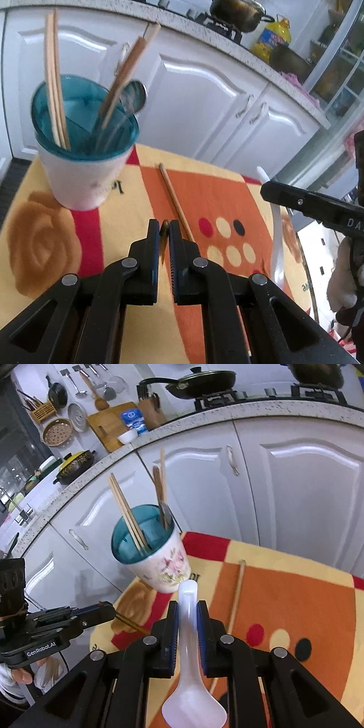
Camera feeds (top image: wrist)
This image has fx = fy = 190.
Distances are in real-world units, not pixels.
distance from the spot at pixel x=77, y=172 to the spot at pixel x=118, y=25:
45.6 centimetres.
distance from the spot at pixel x=172, y=64 to the spot at pixel x=295, y=170:
86.3 centimetres.
distance from the spot at pixel x=62, y=238 to the spot at pixel x=35, y=179:
10.3 centimetres.
the spot at pixel x=62, y=238 camera range:
19.8 centimetres.
the spot at pixel x=35, y=179 depth value:
22.2 centimetres.
depth of the spot at pixel x=240, y=274:
28.3 centimetres.
the spot at pixel x=172, y=64 distance to camera:
48.9 centimetres.
viewer distance to the spot at pixel x=295, y=170:
95.7 centimetres.
